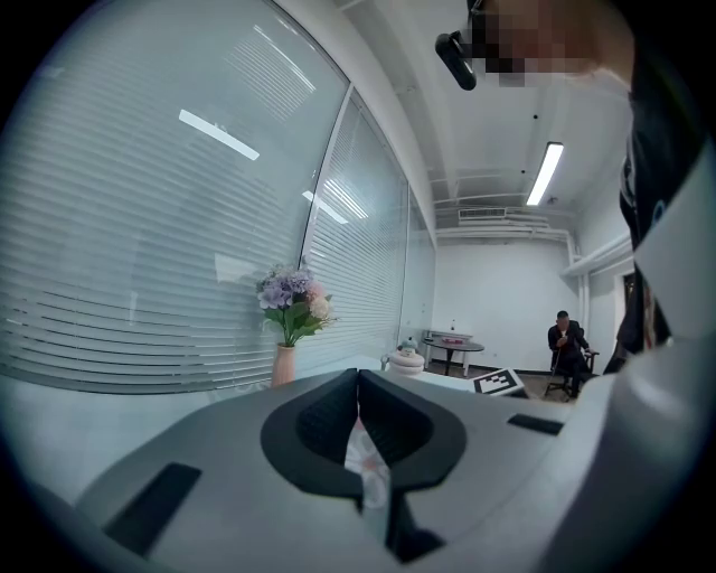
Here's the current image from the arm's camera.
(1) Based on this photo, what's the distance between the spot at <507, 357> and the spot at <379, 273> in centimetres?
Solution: Approximately 321.4 cm
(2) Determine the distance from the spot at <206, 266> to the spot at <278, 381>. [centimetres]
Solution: Approximately 31.4 cm
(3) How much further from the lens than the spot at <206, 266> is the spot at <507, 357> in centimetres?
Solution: Approximately 204.6 cm
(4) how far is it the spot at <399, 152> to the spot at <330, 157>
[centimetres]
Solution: Approximately 108.0 cm
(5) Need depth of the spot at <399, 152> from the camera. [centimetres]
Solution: Approximately 126.8 cm
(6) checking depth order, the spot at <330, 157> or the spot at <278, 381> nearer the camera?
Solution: The spot at <278, 381>
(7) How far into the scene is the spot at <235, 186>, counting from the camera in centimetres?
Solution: Approximately 32.8 cm
